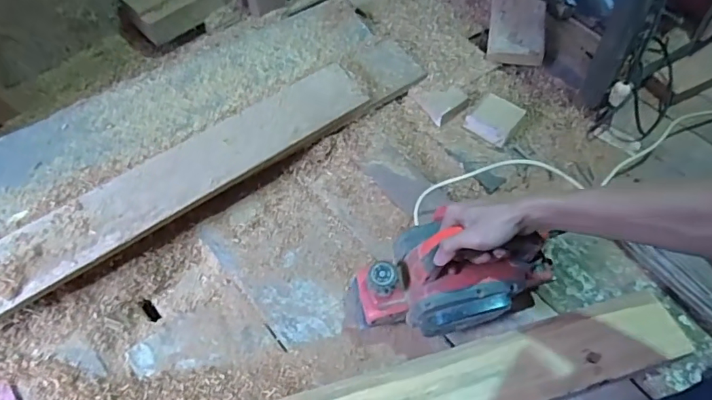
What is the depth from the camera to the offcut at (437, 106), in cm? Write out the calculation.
Edge pixels: (429, 116), (461, 90)
Actual span across the line of sight ≈ 7.8 cm
Span in the image = √((461 - 429)² + (116 - 90)²) = 41 px
Focal length ≈ 490 px
Distance from the camera = focal length × actual span / span in the image = 490 × 7.8 / 41 = 93.2 cm
